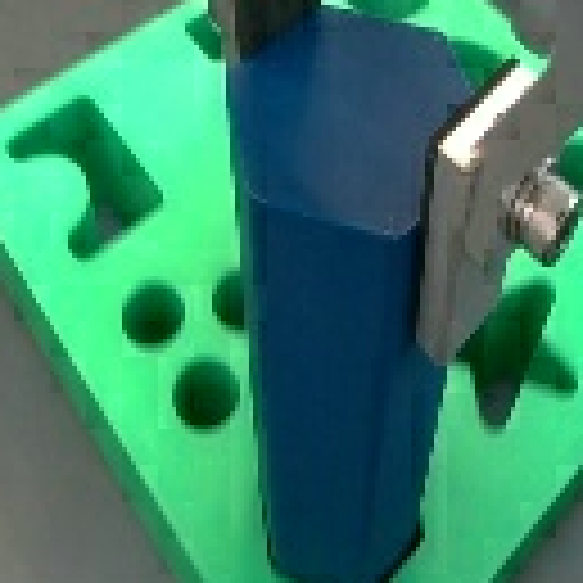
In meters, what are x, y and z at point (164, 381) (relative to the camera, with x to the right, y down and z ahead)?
(-0.042, 0.023, 0.238)

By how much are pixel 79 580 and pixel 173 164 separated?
0.12m

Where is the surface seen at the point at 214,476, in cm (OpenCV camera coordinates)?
(-2.4, 4.4, 22.1)

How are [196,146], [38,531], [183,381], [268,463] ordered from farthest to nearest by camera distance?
[196,146] → [38,531] → [183,381] → [268,463]

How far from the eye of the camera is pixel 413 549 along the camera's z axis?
21.2cm

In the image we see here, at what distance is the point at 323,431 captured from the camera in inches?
6.04

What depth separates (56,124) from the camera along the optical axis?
0.30m

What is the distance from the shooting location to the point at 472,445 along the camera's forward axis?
0.743ft

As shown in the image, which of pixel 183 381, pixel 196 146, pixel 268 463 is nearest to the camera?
pixel 268 463

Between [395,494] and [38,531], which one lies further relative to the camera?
[38,531]

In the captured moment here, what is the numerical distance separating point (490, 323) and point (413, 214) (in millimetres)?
161

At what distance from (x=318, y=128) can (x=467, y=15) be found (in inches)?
9.26

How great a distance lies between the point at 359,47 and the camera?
149 millimetres

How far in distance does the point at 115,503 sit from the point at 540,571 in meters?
0.16

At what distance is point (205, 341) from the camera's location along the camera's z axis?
0.805 feet

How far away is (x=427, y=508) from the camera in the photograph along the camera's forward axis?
216 mm

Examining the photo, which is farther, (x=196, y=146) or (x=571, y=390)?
(x=196, y=146)

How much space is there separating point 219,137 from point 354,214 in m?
0.18

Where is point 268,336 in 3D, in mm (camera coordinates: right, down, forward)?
(-4, 7, 141)

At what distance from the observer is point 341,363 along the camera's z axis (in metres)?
0.14

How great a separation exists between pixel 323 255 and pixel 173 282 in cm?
14.2

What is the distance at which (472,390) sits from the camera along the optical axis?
235 millimetres

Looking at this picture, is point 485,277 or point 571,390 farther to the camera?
point 571,390
